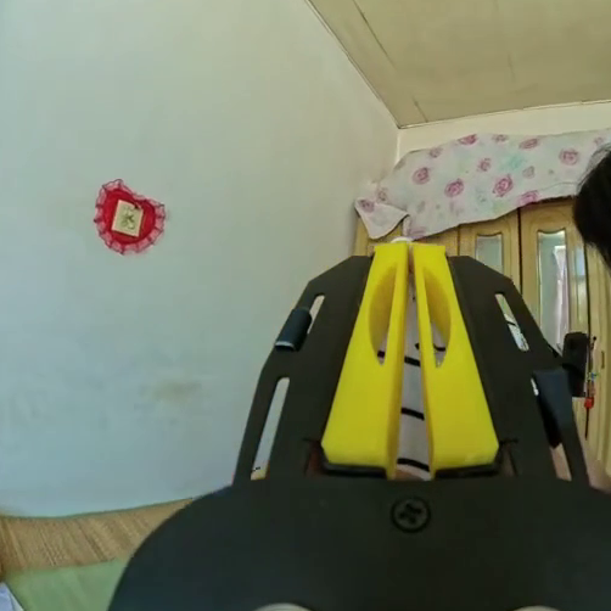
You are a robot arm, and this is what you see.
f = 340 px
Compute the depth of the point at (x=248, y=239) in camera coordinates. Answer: 67.6in
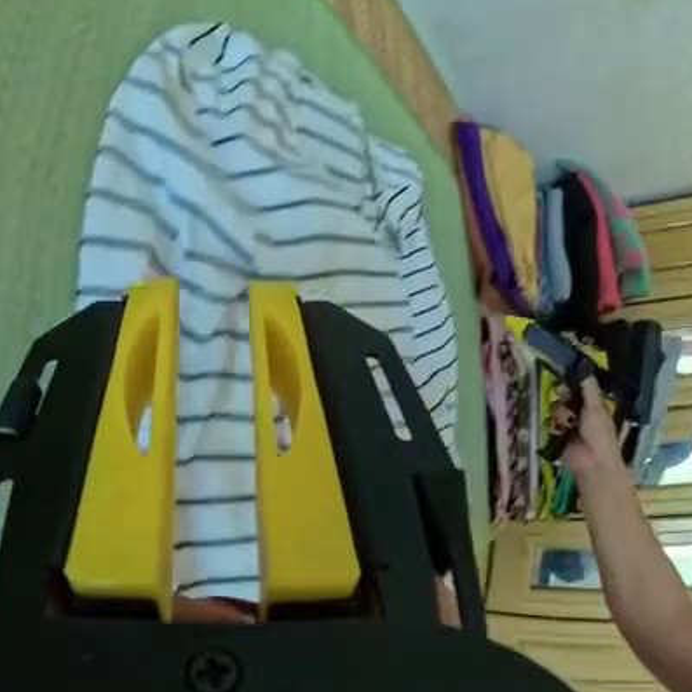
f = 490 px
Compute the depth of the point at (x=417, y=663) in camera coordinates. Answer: 2.1in
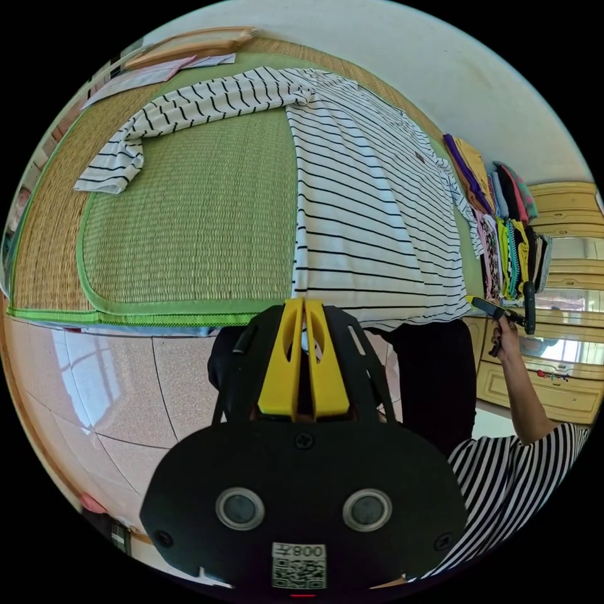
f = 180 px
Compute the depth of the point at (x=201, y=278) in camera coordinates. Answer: 6.3in
